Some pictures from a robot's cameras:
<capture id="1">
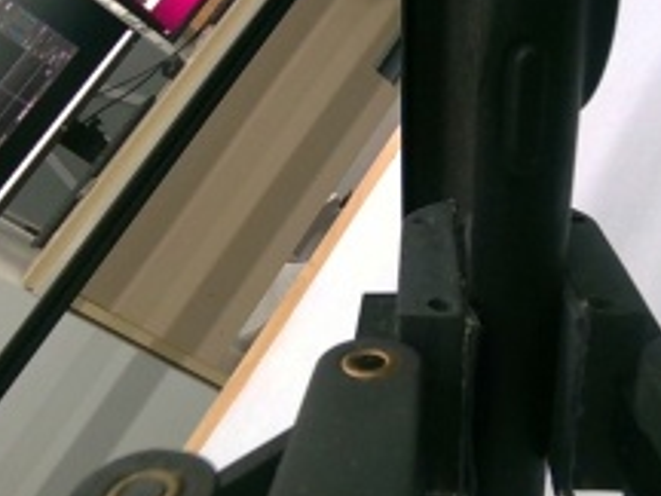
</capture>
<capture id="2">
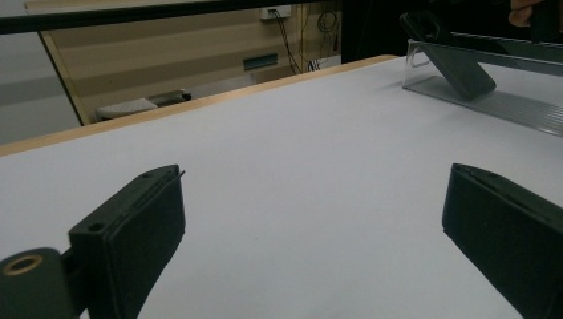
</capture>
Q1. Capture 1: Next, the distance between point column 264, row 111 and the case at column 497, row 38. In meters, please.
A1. 1.47m.

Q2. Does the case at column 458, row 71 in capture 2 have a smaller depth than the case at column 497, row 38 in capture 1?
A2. No.

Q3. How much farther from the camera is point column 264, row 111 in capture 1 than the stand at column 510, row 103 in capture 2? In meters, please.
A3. 1.16m.

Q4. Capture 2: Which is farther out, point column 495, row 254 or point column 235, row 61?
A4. Point column 235, row 61.

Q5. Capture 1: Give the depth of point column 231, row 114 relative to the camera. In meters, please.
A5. 1.48m.

